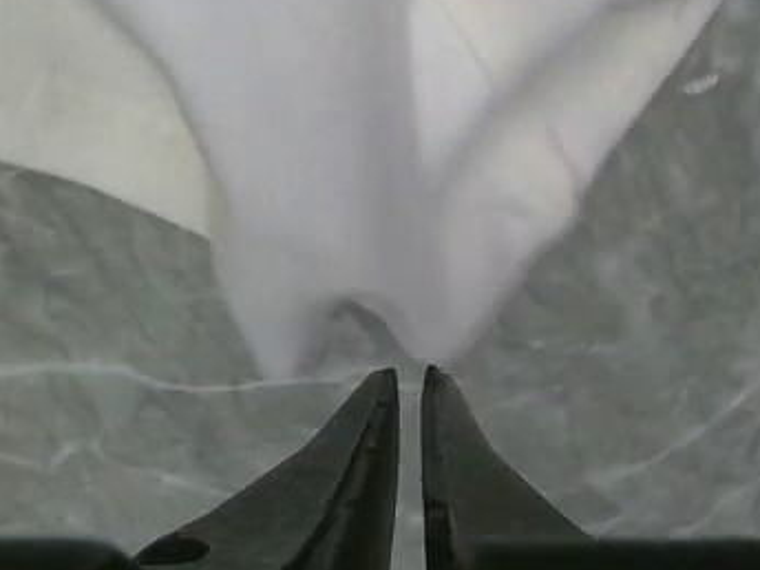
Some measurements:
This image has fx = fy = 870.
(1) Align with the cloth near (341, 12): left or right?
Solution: left
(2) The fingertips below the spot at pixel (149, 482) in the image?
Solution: no
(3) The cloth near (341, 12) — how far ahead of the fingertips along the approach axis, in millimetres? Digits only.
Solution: 70
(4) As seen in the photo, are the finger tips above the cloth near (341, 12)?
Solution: no
